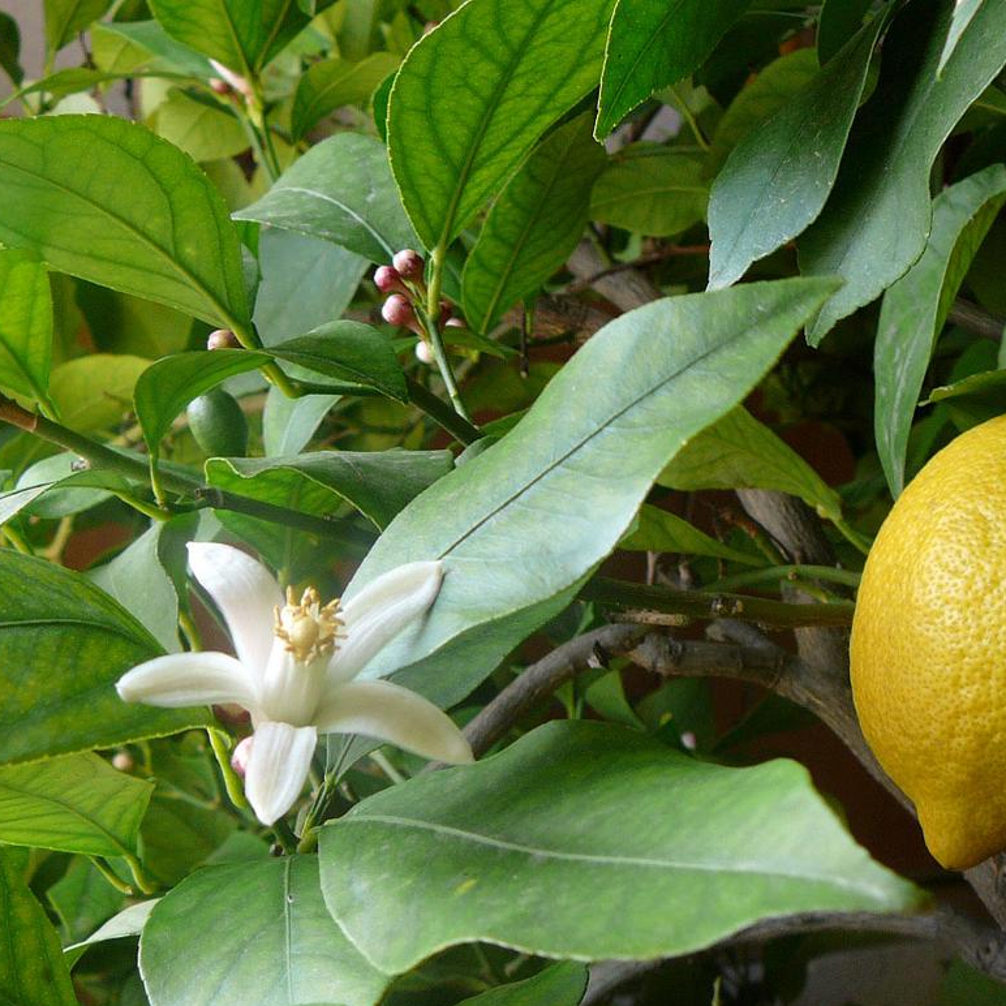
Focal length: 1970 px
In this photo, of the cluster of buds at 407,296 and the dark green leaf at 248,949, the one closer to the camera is the dark green leaf.
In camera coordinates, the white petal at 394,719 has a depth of 31.9 cm.
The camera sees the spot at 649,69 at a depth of 34.1 cm.
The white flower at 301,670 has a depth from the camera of 32.0 cm.
